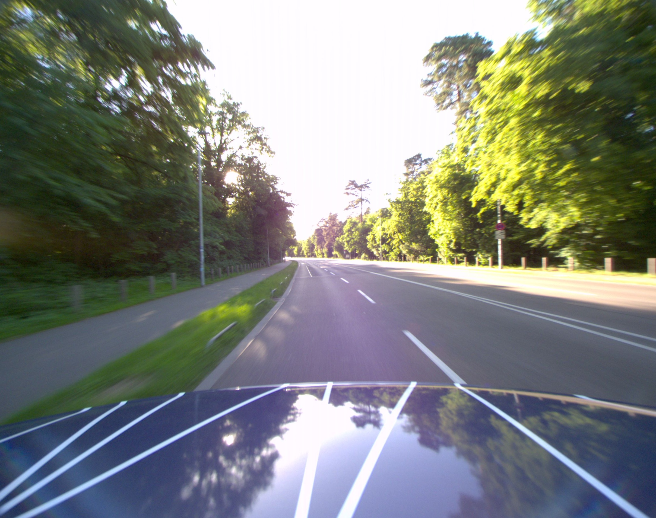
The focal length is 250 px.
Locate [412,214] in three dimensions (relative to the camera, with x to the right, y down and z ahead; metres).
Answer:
(14.05, -7.42, 40.90)

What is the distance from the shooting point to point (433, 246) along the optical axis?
3445cm

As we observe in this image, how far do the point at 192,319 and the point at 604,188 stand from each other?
684 inches

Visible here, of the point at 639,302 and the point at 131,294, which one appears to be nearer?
the point at 639,302

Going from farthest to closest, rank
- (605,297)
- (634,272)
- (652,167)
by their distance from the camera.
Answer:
(634,272) → (652,167) → (605,297)

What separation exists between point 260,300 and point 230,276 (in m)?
13.6

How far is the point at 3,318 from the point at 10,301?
0.43 meters

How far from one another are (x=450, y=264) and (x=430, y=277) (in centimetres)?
1459

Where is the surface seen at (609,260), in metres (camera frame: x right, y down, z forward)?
(16.11, 0.10, 13.97)

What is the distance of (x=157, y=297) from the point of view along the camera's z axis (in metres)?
10.4

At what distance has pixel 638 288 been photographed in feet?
28.9

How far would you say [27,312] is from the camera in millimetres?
6421

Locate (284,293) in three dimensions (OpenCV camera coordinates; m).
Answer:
(-2.03, 1.61, 11.63)

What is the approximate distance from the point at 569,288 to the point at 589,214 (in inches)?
245

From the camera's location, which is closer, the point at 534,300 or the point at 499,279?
the point at 534,300

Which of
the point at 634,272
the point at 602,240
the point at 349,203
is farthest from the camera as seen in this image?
the point at 349,203

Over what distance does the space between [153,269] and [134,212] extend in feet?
12.1

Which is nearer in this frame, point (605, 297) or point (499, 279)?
point (605, 297)

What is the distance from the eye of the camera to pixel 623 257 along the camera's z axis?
1321 cm

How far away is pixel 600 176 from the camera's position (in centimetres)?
1063

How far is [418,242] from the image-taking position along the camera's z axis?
38.4 meters

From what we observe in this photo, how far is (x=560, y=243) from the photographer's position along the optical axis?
16.7m

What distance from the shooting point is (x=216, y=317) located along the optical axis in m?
6.69
